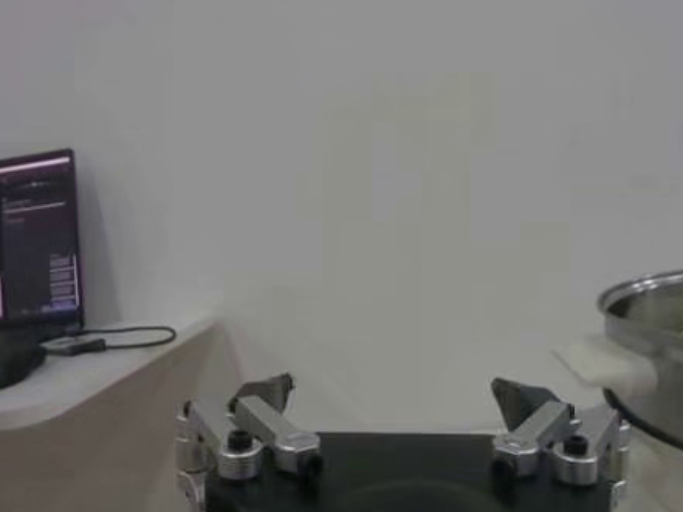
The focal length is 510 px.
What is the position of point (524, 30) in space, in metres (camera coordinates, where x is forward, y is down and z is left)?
(0.632, -0.286, -0.232)

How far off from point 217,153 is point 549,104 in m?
0.45

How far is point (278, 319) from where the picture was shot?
0.72 metres

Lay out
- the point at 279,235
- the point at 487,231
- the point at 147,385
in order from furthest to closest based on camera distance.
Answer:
the point at 147,385, the point at 279,235, the point at 487,231

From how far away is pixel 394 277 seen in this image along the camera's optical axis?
0.69m

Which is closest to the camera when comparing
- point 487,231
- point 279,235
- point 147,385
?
point 487,231

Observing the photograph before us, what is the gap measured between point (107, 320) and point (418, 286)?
18.13 inches

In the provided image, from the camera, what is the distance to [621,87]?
24.21 inches

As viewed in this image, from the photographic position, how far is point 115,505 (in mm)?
806

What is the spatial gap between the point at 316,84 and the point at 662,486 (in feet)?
1.92

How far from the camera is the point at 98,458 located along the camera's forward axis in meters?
0.80

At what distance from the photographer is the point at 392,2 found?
2.167ft

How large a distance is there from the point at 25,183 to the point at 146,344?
35.5 centimetres

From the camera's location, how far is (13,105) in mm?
775

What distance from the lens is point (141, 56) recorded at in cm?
73.1

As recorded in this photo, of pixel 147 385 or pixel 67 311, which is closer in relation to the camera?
pixel 67 311

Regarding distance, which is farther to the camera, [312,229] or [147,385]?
[147,385]

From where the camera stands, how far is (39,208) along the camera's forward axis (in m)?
0.74

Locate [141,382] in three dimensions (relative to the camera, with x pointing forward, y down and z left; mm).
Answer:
(772, 188, 295)

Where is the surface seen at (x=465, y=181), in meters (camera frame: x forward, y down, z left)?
(0.660, -0.097, -0.163)

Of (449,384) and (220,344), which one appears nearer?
(449,384)

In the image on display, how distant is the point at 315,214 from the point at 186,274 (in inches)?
8.18

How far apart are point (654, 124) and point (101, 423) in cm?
88.3
